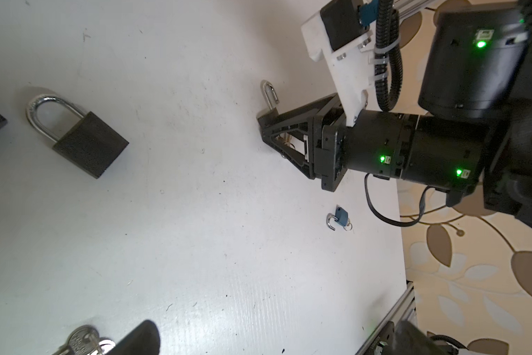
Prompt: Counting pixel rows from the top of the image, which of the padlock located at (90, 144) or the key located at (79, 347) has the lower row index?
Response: the padlock

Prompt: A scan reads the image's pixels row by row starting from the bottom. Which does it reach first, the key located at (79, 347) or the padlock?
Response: the key

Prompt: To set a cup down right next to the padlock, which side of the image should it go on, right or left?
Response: left

